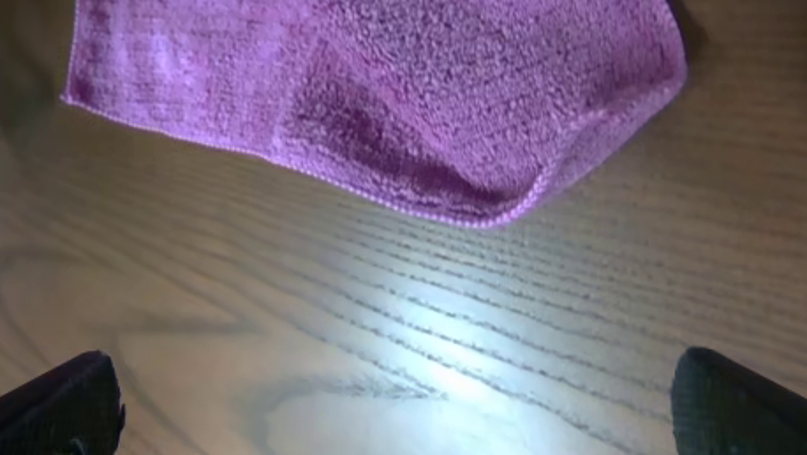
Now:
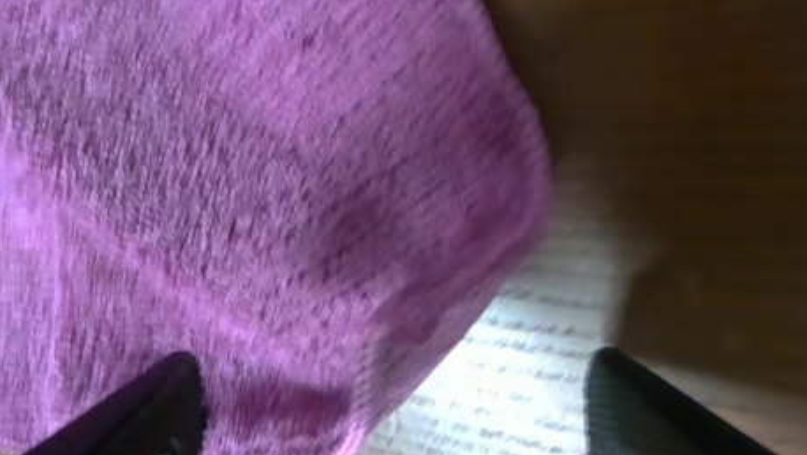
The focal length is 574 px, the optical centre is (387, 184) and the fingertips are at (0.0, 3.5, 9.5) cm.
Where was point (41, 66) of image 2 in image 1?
out of view
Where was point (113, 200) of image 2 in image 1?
[365, 42]
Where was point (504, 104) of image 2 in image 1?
[657, 21]
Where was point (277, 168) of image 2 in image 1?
[485, 40]
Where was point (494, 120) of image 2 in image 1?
[647, 30]
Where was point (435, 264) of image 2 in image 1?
[583, 118]
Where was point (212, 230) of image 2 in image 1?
[433, 71]
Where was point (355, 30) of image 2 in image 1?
out of view
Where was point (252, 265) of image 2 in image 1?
[457, 98]
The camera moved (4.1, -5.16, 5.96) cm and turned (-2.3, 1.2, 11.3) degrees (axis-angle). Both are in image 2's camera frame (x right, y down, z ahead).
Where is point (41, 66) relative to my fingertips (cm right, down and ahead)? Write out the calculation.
In image 1: out of view, so can't triangulate
Depth by eye: about 13.0 cm
Right of the camera = (x - centre x) * depth / focal length = (41 - 387) * 13.0 / 574 = -7.8 cm
Down from the camera = (y - centre y) * depth / focal length = (66 - 184) * 13.0 / 574 = -2.7 cm
From the fingertips = (right, down, depth) - fingertips = (-7.8, -2.7, 13.0) - (0.0, 3.5, 9.5) = (-7.8, -6.2, 3.5) cm
Between the fingers? no
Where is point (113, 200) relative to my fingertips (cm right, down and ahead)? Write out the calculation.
In image 1: (365, 42)
Lens distortion: small
With the camera's turn undone = (365, 42) rotated by (2.3, -1.2, -11.3) degrees = (323, 26)
Disparity in x = 323 - 113 = 210 px
Pixels from centre = 323 - 387 = -64 px
Depth = (focal length * move right - pixels from centre * move ahead) / disparity = (574 * 4.1 - (-64) * 5.96) / 210 = (2353.4 - (-381.44)) / 210 = 2734.84 / 210 = 13.0 cm
Right of the camera = (x - centre x) * depth / focal length = (113 - 387) * 13.0 / 574 = -6.2 cm
Down from the camera = (y - centre y) * depth / focal length = (200 - 184) * 13.0 / 574 = 0.4 cm
From the fingertips = (right, down, depth) - fingertips = (-6.2, 0.4, 13.0) - (0.0, 3.5, 9.5) = (-6.2, -3.1, 3.5) cm
Between the fingers? no
